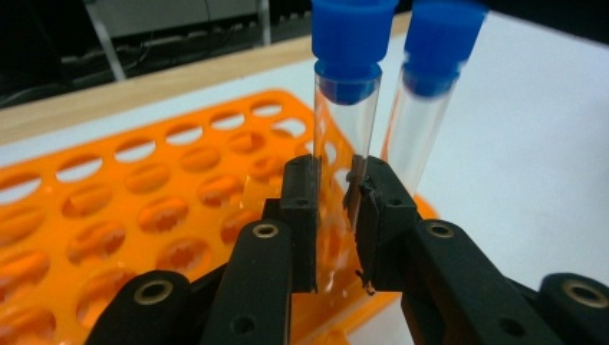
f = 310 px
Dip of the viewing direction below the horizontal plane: 44 degrees
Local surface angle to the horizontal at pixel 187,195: 2 degrees
